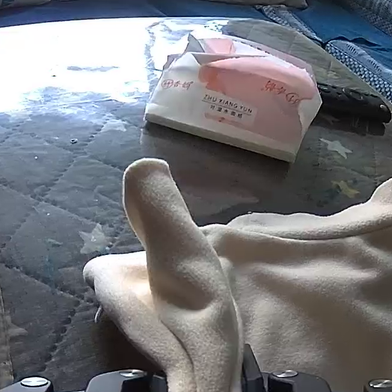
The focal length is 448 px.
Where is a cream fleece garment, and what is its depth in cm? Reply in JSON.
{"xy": [374, 281], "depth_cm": 18.9}
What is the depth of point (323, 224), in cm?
20.5
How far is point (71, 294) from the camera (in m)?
0.219
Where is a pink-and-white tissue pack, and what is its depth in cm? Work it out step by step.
Location: (235, 100)
Endpoints: (162, 72), (315, 116)
Apparent size = √((315 - 162)² + (116 - 72)²) = 159 px
Real size ≈ 11.6 cm
Depth = focal length × real size / apparent size = 448 × 11.6 / 159 = 32.7 cm
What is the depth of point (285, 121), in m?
0.313
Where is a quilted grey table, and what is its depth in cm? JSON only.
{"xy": [13, 136], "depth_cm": 29.2}
